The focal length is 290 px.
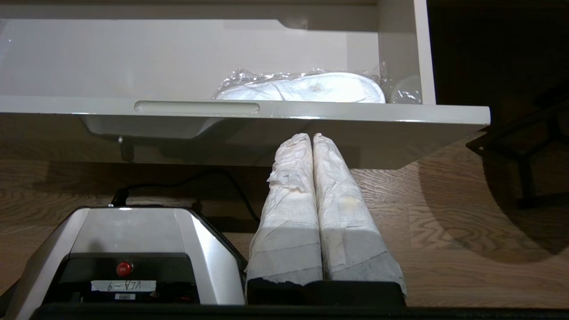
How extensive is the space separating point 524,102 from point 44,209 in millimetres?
1531

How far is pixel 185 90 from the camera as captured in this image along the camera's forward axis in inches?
19.67

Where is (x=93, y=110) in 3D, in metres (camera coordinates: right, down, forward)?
(-0.185, -0.048, 0.279)

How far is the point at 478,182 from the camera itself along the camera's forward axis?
2.783 ft

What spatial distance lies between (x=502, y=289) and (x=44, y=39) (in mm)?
1219

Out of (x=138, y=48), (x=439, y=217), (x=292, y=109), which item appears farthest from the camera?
(x=439, y=217)

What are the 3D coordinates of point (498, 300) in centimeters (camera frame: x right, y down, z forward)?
(58.9, 38.8, 77.7)

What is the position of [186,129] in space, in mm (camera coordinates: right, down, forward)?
(-104, -32, 307)

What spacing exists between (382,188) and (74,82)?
0.777 metres

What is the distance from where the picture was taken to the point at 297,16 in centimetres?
53.0

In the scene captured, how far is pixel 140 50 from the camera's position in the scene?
20.45 inches

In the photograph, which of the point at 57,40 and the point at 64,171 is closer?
the point at 57,40

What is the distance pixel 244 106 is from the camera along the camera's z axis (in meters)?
0.275

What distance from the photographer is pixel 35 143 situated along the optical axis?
15.00 inches

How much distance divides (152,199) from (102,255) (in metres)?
0.292

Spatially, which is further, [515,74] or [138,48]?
[515,74]

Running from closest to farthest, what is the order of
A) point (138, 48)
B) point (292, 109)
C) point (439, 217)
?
point (292, 109) → point (138, 48) → point (439, 217)

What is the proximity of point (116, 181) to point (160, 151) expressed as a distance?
0.599 m

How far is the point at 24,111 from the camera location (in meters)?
0.280

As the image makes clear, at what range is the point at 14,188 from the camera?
0.882 m

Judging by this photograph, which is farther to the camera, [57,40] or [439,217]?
[439,217]

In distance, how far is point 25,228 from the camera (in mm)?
852

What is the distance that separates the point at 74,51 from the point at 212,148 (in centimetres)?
37.5
